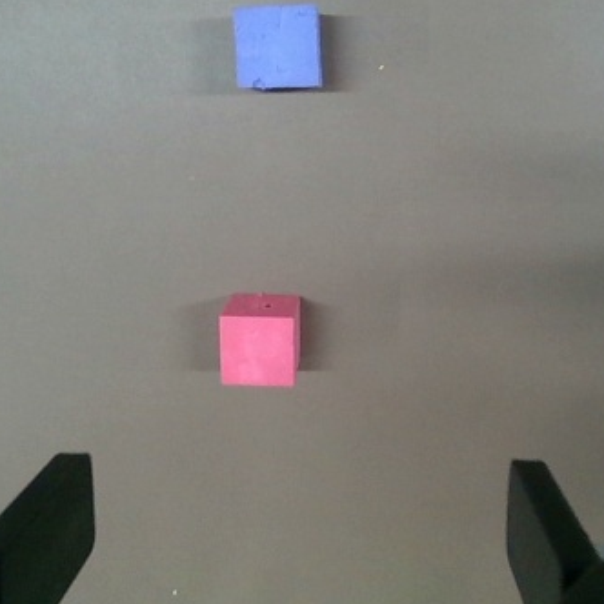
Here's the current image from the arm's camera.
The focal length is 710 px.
In the image, is the purple block seen at 277,35 up or down from the red-pink block seen at 257,321?
Answer: up
So in this frame, is the gripper off to the right or the left of the purple block seen at 277,35?
Answer: right
Does pushing the gripper 760 mm ahead make its fingertips undershoot the purple block seen at 277,35? (Y/N)
Answer: N.
Would the fingertips end up short of the red-pink block seen at 257,321 if the gripper moved forward exactly 300 mm? (Y/N)
Answer: Y.
Horizontally in the frame, is the red-pink block seen at 257,321 to the right or left of the hand?
Answer: left
